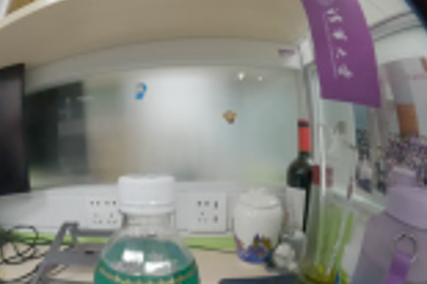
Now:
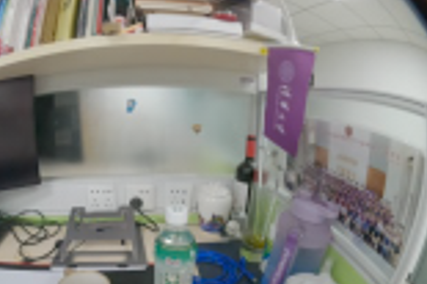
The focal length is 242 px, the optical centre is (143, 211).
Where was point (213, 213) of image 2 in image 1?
[256, 234]
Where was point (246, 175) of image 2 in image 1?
[301, 177]
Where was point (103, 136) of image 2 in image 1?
[107, 132]
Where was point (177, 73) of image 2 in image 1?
[197, 46]
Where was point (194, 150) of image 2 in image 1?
[228, 147]
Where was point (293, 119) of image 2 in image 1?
[356, 49]
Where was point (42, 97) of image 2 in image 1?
[41, 92]
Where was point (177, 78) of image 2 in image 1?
[197, 53]
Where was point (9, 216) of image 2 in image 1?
[2, 230]
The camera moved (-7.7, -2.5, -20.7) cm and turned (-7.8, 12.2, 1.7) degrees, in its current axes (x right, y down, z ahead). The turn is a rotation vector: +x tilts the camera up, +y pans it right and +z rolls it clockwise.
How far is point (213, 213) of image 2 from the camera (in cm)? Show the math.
In image 1: (256, 234)
Lens distortion: too large to triangulate
Depth by eye ≈ 63.3 cm
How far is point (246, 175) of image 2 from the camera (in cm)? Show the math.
In image 1: (301, 177)
Lens distortion: too large to triangulate
Depth by eye ≈ 63.2 cm
